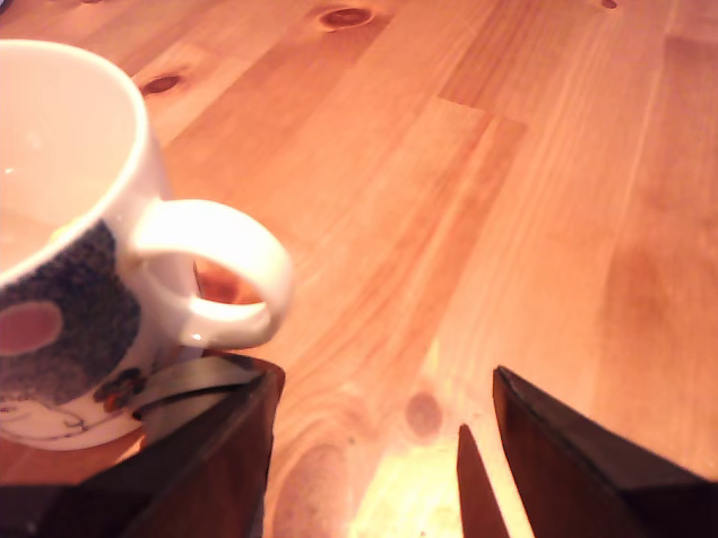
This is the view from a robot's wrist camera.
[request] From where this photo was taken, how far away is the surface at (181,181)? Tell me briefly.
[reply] The camera is 212 millimetres from the surface at (181,181).
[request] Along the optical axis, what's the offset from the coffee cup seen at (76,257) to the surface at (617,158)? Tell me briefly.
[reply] By about 130 millimetres.
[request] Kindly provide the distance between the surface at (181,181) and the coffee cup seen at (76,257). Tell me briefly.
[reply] Looks like 126 millimetres.
